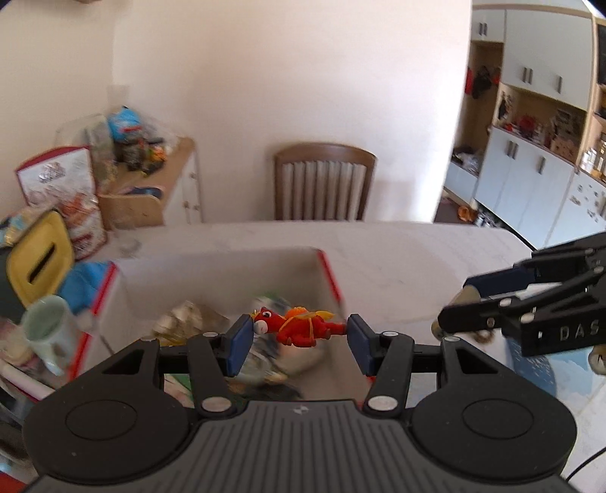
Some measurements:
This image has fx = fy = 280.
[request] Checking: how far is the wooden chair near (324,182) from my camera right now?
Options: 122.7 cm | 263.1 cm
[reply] 122.7 cm
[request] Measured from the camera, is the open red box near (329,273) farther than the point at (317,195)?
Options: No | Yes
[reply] No
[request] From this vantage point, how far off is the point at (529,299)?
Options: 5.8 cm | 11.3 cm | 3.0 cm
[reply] 11.3 cm
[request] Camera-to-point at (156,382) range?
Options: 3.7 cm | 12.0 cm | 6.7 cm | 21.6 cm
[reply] 6.7 cm
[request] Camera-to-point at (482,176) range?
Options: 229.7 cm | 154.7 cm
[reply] 229.7 cm
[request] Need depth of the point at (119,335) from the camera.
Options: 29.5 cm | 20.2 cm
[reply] 29.5 cm
